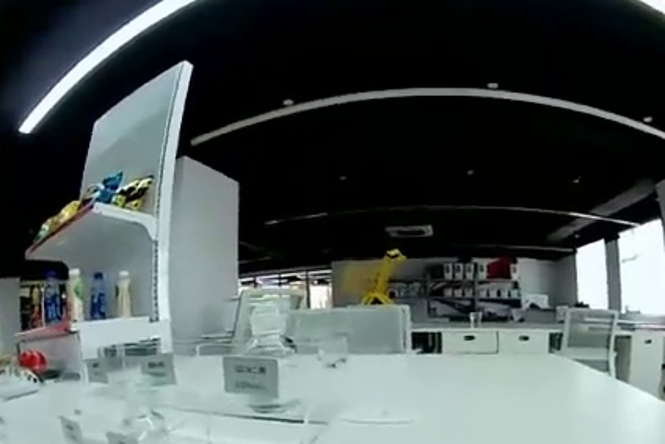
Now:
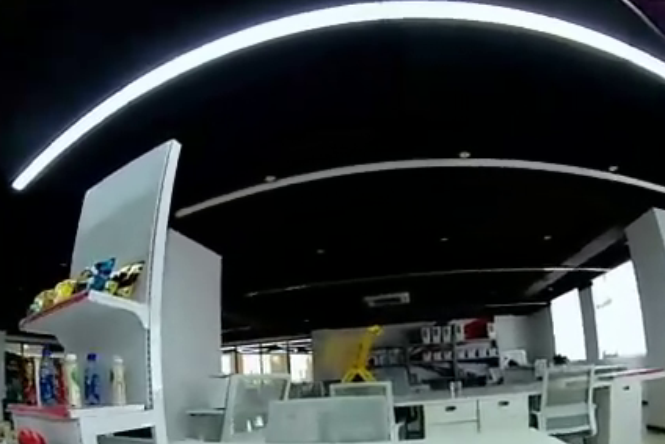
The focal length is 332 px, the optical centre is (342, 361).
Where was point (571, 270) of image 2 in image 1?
[599, 219]
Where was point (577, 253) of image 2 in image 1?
[606, 203]
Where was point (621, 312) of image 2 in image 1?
[647, 270]
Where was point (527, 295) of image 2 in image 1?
[553, 240]
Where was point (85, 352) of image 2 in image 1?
[92, 271]
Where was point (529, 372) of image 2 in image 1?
[550, 315]
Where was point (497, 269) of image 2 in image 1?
[523, 208]
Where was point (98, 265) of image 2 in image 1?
[104, 181]
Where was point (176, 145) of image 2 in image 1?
[187, 65]
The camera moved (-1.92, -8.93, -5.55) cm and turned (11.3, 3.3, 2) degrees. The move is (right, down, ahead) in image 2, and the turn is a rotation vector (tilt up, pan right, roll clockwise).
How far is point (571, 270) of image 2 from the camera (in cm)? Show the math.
Same point in image 1: (599, 219)
Lens distortion: too large to triangulate
Estimated depth: about 424.3 cm
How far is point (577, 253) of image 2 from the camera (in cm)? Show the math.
Same point in image 1: (606, 203)
Lens distortion: too large to triangulate
Estimated depth: about 397.7 cm
